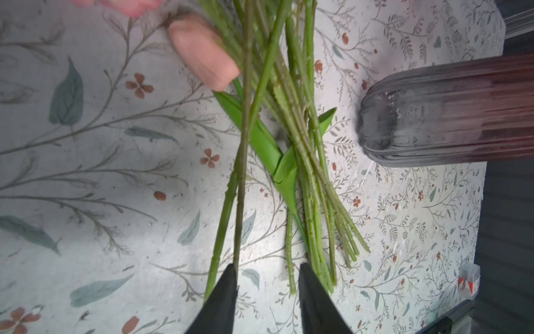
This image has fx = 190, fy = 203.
the peach tulip bud near 195,39 camera range (inches): 4
the peach tulip bud near 195,39 physical width (inches): 1
